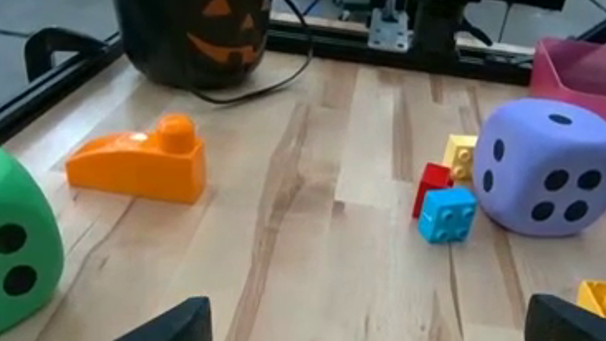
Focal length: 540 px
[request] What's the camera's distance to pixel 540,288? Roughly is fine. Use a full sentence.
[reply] The distance between the camera and pixel 540,288 comes out to 0.33 m.
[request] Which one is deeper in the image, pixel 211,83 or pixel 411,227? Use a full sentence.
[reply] When pixel 411,227 and pixel 211,83 are compared by camera distance, the farther is pixel 211,83.
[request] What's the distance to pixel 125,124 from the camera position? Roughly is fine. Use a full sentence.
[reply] Looking through the camera, pixel 125,124 is about 0.48 m away.
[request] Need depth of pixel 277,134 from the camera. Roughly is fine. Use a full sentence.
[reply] From where the picture was taken, pixel 277,134 is about 0.49 m away.
